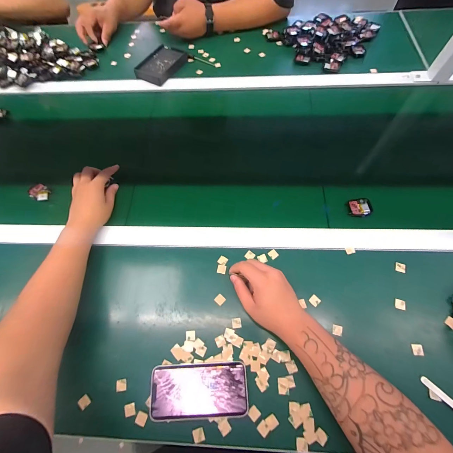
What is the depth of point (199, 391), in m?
0.36
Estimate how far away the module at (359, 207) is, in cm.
46.5
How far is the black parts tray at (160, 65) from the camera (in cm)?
67.0
